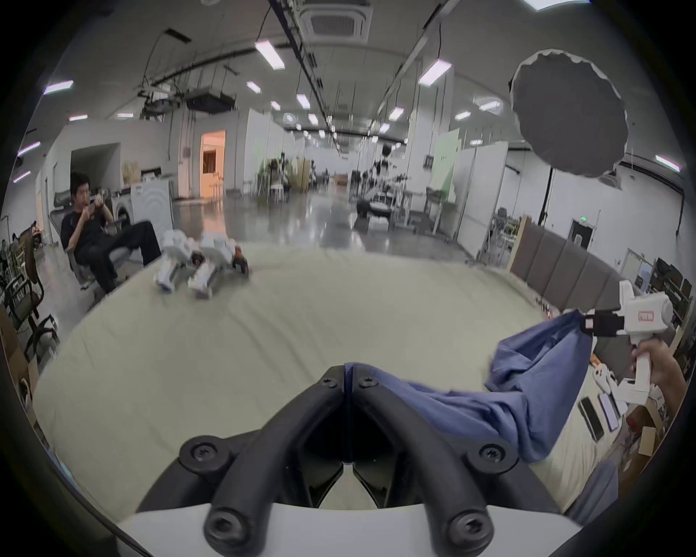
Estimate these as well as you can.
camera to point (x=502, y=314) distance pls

0.623 m.

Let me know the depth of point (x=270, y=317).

0.501 m.

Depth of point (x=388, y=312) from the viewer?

0.583 m.

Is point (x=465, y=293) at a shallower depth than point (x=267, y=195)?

Yes.

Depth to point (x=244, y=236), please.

2.598 m.

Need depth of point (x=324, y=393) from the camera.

0.080 m.

